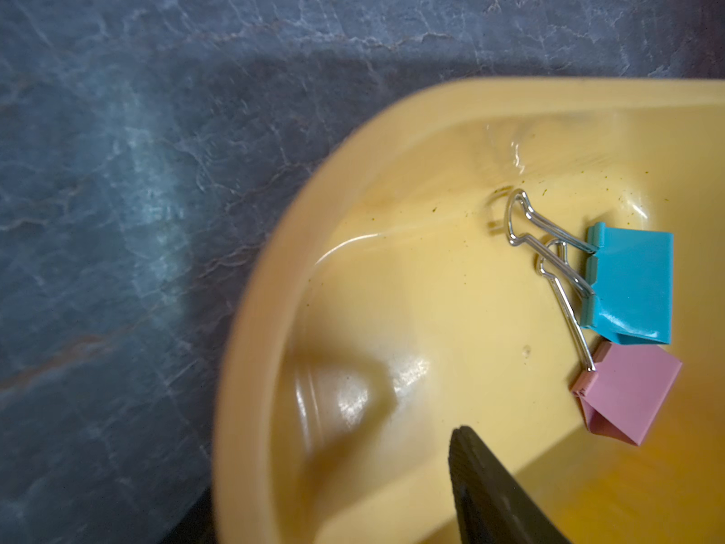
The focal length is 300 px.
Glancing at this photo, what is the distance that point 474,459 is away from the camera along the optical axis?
0.078 meters

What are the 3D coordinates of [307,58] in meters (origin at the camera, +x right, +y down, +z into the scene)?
(-0.018, -0.066, 0.100)

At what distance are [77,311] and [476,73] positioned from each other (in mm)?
158

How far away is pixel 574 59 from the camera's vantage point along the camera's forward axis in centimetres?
15.4

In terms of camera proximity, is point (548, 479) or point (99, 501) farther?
point (548, 479)

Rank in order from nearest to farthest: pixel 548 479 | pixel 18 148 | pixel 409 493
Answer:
pixel 18 148
pixel 409 493
pixel 548 479

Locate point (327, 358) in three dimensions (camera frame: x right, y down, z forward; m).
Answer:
(-0.012, 0.027, 0.103)

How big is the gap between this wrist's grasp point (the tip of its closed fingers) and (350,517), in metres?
0.034

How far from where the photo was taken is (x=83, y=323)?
79 mm

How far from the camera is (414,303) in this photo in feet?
0.380

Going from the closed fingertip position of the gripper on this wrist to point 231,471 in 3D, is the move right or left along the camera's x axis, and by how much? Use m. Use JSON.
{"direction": "left", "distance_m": 0.024}

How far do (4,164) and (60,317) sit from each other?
3.6cm

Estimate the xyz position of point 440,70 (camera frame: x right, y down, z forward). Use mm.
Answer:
(31, -75, 121)

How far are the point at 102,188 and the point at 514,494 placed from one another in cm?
12.2

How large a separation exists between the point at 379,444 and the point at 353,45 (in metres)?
0.133

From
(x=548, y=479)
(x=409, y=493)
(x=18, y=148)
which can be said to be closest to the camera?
(x=18, y=148)

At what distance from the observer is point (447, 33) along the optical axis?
12.2cm

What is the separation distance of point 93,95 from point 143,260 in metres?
0.041

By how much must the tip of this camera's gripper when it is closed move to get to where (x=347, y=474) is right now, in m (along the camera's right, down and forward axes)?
(-0.005, 0.016, 0.011)

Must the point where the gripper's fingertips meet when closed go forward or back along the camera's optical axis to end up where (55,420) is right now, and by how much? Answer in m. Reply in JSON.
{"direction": "back", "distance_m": 0.018}

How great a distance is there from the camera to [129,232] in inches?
3.24

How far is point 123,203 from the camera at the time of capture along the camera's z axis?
8.2 cm

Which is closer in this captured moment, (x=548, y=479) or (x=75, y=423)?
(x=75, y=423)

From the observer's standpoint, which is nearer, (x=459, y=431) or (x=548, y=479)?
(x=459, y=431)

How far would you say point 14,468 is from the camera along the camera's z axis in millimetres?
75

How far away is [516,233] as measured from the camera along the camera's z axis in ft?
0.448

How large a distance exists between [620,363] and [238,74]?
0.689 feet
